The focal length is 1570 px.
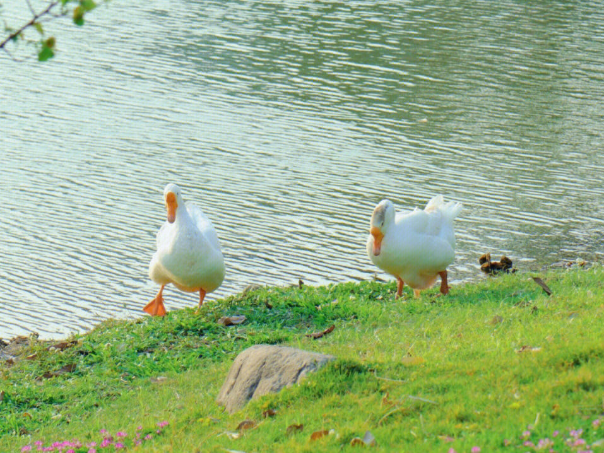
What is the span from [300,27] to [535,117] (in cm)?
2025

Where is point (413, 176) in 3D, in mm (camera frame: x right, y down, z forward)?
(2288, -1021, 32377)

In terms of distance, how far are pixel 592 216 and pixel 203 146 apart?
10.8 meters

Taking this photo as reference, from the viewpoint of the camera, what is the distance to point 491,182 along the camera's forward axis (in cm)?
3193

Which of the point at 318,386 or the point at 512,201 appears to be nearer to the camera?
the point at 318,386

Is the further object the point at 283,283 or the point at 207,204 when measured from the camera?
the point at 207,204

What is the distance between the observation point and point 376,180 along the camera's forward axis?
31.9m

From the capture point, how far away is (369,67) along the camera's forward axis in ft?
162

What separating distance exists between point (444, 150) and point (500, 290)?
1745 cm

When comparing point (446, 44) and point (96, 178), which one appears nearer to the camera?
point (96, 178)

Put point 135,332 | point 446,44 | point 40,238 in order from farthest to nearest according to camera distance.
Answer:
point 446,44, point 40,238, point 135,332

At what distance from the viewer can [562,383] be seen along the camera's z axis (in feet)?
31.5

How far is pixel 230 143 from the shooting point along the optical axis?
3612 centimetres

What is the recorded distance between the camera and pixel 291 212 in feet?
93.7

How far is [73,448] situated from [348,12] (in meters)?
56.1

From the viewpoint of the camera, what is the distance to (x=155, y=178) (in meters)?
31.8

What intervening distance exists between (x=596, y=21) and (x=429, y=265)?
46801 millimetres

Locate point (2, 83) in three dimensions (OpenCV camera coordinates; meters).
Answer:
(-8.45, -4.04, 44.37)

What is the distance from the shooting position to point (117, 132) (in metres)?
37.0

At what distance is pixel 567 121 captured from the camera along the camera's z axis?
3991 cm

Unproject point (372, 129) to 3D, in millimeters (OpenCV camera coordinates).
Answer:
(1727, -2367, 38408)

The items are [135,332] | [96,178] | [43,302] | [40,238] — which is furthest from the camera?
[96,178]

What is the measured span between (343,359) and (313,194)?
749 inches
